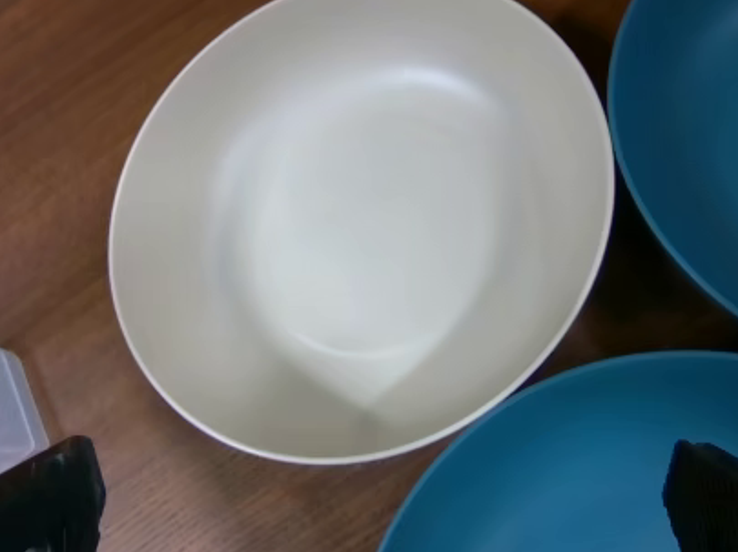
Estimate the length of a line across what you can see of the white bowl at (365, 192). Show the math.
Real span ≈ 19.9 cm
Edges: (142, 370), (578, 65)
Span in pixels = sqrt((578 - 142)^2 + (370 - 65)^2) = 532 px
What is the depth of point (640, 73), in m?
0.23
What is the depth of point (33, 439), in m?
0.27
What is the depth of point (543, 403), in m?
0.19
